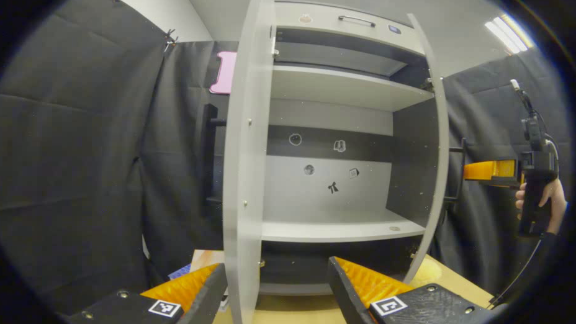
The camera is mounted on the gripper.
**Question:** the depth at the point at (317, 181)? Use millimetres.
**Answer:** 691 millimetres

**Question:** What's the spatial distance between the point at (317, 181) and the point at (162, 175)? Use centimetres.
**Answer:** 67.8 centimetres

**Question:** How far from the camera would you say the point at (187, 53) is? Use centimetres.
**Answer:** 85.0 centimetres

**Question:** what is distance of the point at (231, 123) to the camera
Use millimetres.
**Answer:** 161 millimetres

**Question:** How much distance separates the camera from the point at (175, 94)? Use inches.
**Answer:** 32.3 inches

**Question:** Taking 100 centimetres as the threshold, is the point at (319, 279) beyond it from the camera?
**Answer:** no

